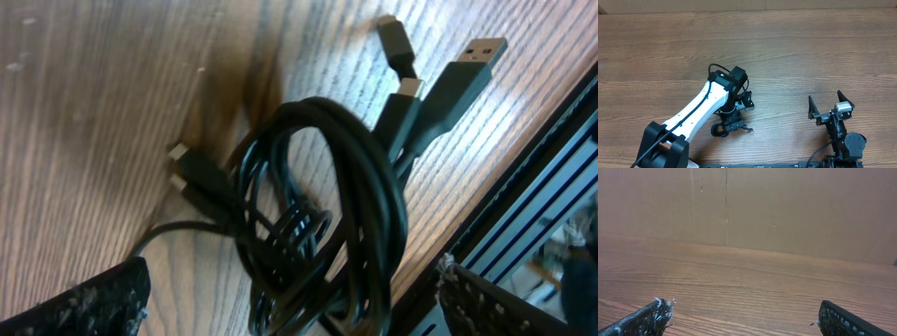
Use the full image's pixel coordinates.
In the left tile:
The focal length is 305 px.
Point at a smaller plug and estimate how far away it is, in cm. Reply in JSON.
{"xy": [397, 46], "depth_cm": 12.8}
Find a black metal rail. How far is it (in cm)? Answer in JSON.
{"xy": [532, 187], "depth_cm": 19.9}
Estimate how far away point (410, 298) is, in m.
0.23
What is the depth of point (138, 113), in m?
0.14
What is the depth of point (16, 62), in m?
0.12
